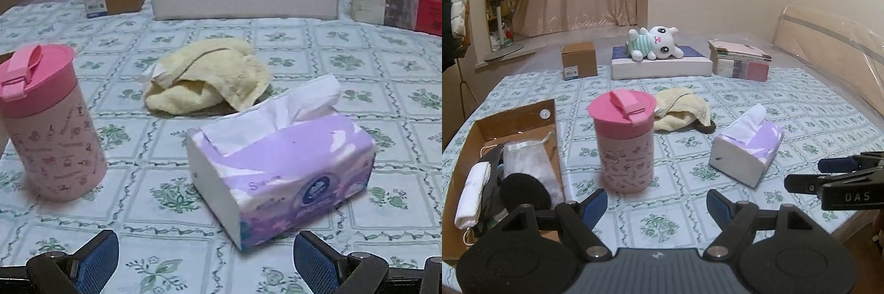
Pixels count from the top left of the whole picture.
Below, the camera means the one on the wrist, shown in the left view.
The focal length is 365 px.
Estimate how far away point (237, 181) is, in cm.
25.6
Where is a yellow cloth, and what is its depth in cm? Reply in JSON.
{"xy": [207, 81], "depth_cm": 41.2}
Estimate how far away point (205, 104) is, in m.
0.428
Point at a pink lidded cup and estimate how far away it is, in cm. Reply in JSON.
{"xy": [45, 125], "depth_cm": 29.8}
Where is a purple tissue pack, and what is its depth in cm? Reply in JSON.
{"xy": [279, 174], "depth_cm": 25.8}
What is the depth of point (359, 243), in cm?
27.5
